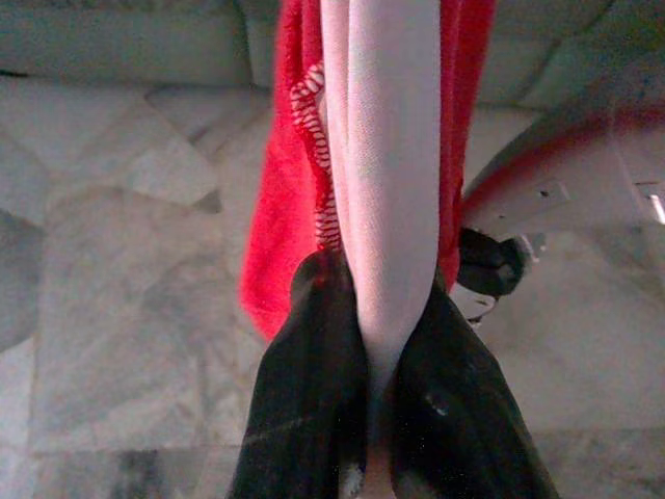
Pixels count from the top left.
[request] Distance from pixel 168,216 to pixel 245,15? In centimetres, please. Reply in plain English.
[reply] distance from pixel 245,15 to pixel 168,216 is roughly 34.3 cm
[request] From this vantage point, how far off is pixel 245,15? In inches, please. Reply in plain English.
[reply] The camera is separated from pixel 245,15 by 23.3 in.
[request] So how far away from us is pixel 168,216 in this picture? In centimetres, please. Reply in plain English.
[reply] Pixel 168,216 sits 71.2 cm from the camera.
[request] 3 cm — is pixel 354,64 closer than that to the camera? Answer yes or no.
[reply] No.
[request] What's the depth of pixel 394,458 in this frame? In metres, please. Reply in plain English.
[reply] The depth of pixel 394,458 is 0.067 m.
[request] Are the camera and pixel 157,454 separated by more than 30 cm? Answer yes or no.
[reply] Yes.
